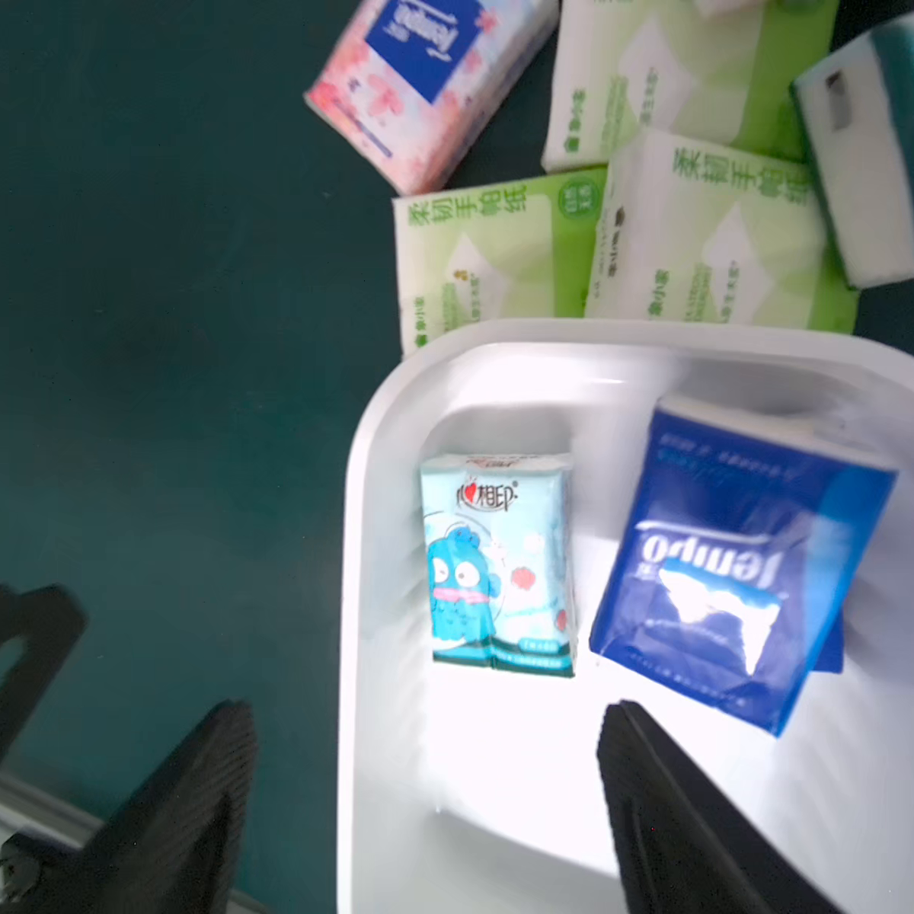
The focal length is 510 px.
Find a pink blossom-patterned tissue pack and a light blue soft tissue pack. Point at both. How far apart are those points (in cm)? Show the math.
Pink blossom-patterned tissue pack: at (419, 79), depth ~ 16.7 cm
Light blue soft tissue pack: at (497, 563), depth ~ 17.6 cm
Gap across the image ~ 15.1 cm
Depth gap = 17.6 - 16.7 = 0.9 cm
Total distance = sqrt(gap across the image**2 + depth gap**2) = sqrt(15.1**2 + 0.9**2) = 15.1 cm
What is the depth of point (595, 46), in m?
0.151
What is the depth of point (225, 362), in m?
0.242
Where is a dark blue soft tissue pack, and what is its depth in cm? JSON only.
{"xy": [727, 570], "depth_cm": 13.7}
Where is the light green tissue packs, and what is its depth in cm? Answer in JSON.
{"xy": [474, 254], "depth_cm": 17.2}
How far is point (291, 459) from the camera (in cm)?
23.9
